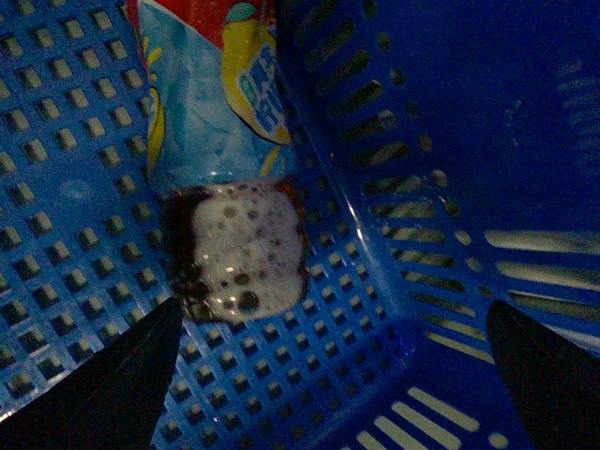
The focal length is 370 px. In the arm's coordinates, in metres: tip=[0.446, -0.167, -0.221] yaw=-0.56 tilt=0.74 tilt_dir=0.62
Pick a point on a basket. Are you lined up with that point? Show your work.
Basket: at (422, 122)
Spot straight below the gripper: (277, 304)
Offset right in the picture ≈ 0.052 m
Offset up in the picture ≈ 0.074 m
Picture right, in the arm's axes = (cos(yaw), sin(yaw)) = (cos(-0.56), sin(-0.56)) = (0.847, -0.531)
Picture up, in the arm's axes = (-sin(yaw), cos(yaw)) = (0.531, 0.847)
Move = offset right × picture right + offset up × picture up = 0.052 × (0.847, -0.531) + 0.074 × (0.531, 0.847) = (0.083, 0.035) m
Target = tip + move = (0.446, -0.167) + (0.083, 0.035) = (0.529, -0.132) m
Distance to move = √(0.083² + 0.035²) = 0.090 m
Lined up (within 0.02 m)? 0.090 ≥ 0.02, so no
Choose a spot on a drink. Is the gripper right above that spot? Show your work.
Drink: at (231, 178)
Spot straight below the gripper: (277, 304)
Offset right in the picture ≈ -0.021 m
Offset up in the picture ≈ 0.046 m
Picture right, in the arm's axes = (cos(yaw), sin(yaw)) = (cos(-0.56), sin(-0.56)) = (0.847, -0.531)
Picture up, in the arm's axes = (-sin(yaw), cos(yaw)) = (0.531, 0.847)
Move = offset right × picture right + offset up × picture up = -0.021 × (0.847, -0.531) + 0.046 × (0.531, 0.847) = (0.007, 0.050) m
Target = tip + move = (0.446, -0.167) + (0.007, 0.050) = (0.453, -0.117) m
Distance to move = √(0.007² + 0.050²) = 0.050 m
Lined up (within 0.02 m)? 0.050 ≥ 0.02, so no
